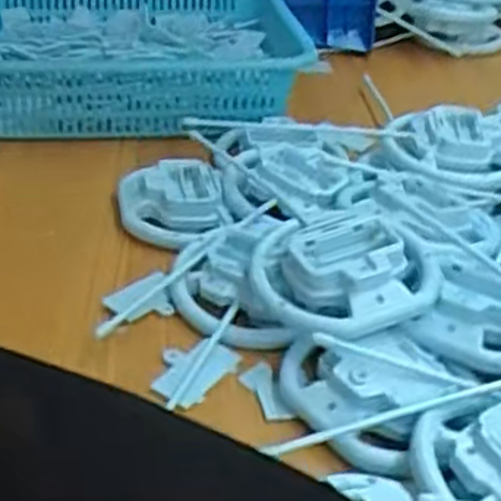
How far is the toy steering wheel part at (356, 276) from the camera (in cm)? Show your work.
Endpoints: (250, 285), (440, 268)
Actual span ~ 10.9 cm
Span in pixels = sqrt((440 - 250)**2 + (285 - 268)**2) = 191 px
Focal length ~ 860 px
Distance from the camera = focal length * actual span / span in pixels = 860 * 10.9 / 191 = 49.1 cm
